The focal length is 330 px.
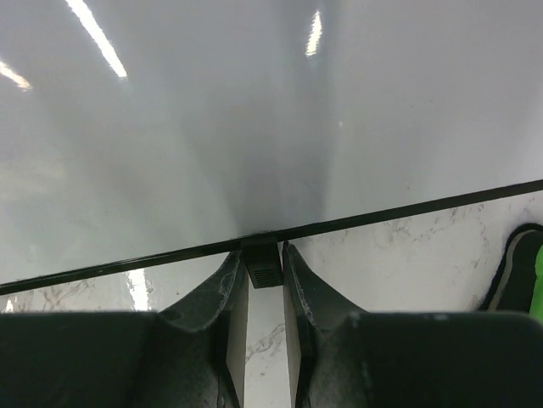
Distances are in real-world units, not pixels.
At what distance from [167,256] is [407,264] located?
0.115 metres

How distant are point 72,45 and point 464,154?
18.1cm

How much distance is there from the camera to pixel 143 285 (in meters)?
0.155

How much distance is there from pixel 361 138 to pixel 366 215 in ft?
0.117

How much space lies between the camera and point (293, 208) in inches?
6.06

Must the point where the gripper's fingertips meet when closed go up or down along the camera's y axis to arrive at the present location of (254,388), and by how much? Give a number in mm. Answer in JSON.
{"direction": "down", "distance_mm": 72}

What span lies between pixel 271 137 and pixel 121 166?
0.067m

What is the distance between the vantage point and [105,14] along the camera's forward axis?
0.137 metres

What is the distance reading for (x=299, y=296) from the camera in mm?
88

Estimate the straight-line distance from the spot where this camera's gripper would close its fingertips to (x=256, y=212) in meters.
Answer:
0.018

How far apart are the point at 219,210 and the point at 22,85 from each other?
0.098 metres

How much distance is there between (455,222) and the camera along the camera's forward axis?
0.522 ft

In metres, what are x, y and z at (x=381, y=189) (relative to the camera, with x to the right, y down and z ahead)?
(0.052, -0.007, 0.155)

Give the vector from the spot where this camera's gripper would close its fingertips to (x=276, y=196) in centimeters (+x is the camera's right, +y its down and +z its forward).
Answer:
(0.5, -2.4, 0.4)

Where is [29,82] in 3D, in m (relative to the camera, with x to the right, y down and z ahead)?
(-0.102, -0.052, 0.139)

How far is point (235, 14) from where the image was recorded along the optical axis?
140 millimetres

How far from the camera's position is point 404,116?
151 mm

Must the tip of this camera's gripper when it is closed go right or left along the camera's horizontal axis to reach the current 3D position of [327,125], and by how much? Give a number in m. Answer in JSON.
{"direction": "right", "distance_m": 0.028}

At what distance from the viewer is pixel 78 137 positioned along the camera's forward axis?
14.3cm

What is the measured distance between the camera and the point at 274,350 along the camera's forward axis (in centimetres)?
16.3

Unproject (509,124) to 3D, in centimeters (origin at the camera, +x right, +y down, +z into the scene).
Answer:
(11.2, -3.8, 15.4)

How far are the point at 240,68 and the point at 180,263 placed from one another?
0.301 feet
